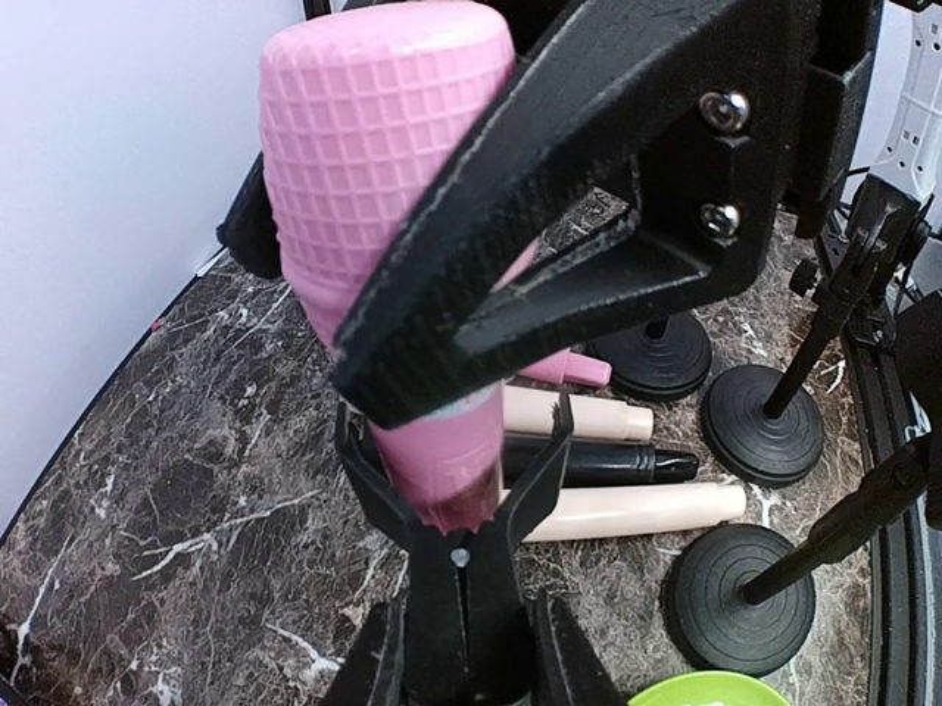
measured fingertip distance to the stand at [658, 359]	342 mm
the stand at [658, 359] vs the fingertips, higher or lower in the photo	Higher
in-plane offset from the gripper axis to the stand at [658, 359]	158 mm to the right, 75 mm down
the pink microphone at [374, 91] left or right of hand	Left
